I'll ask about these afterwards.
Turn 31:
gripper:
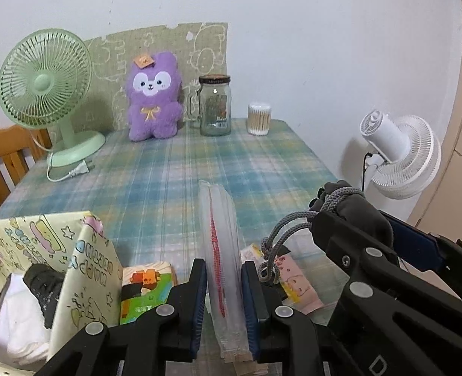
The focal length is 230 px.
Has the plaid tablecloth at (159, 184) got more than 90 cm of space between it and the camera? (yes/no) No
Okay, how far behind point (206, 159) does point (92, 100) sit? 8.2 cm
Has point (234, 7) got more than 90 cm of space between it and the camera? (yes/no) No
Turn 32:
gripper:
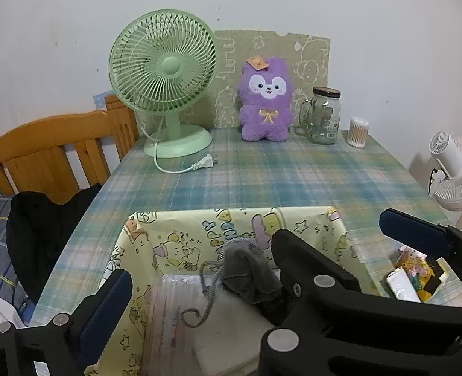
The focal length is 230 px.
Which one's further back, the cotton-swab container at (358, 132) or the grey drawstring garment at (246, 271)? The cotton-swab container
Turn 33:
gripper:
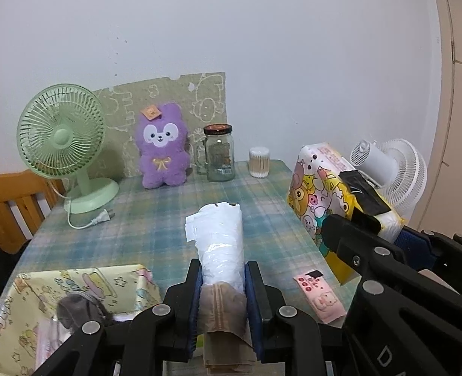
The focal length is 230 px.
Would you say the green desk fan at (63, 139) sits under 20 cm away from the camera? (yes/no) No
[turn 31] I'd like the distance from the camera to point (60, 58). 30.3 cm
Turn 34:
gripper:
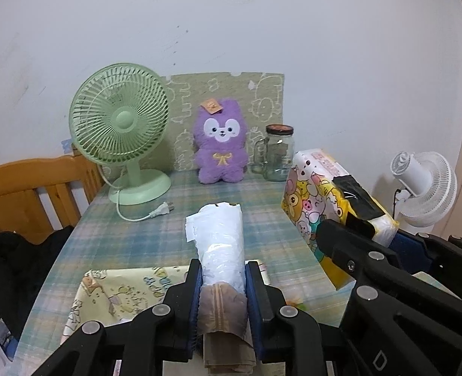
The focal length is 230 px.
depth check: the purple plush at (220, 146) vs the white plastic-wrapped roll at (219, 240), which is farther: The purple plush
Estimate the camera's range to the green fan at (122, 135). 40.5 cm
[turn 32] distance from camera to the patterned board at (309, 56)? 53.3 cm
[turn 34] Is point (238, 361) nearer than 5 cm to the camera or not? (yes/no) No
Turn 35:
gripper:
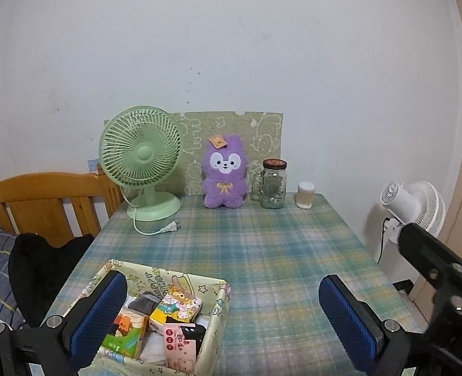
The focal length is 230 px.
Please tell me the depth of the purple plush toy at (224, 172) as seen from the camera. 67.0 cm
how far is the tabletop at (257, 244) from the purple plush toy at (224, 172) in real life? 23.8 cm
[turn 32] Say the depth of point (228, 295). 19.8 cm
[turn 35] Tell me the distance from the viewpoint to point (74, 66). 58.1 cm
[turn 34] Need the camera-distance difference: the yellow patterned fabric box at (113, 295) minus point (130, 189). -31.9 cm
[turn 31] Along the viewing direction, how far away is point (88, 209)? 31.7 cm
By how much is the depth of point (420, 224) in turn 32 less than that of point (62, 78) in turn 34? 37.8 cm
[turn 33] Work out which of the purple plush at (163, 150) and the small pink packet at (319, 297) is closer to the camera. The small pink packet
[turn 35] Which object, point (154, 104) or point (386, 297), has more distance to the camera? Point (154, 104)
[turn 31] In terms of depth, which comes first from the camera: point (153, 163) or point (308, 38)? Point (153, 163)
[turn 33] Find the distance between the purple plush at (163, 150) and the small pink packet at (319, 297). 46.8 cm
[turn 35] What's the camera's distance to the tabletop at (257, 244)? 52.9 cm
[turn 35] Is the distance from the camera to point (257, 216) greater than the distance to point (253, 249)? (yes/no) Yes
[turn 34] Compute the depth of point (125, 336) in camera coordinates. 6.1 cm
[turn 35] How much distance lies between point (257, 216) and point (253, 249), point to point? 15.7 cm
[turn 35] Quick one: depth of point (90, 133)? 67.8 cm
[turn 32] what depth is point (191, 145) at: 52.2 cm
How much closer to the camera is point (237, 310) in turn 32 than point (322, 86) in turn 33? 47.3 cm
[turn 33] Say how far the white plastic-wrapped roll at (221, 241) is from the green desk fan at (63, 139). 44.5 cm
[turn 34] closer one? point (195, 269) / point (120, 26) Point (195, 269)
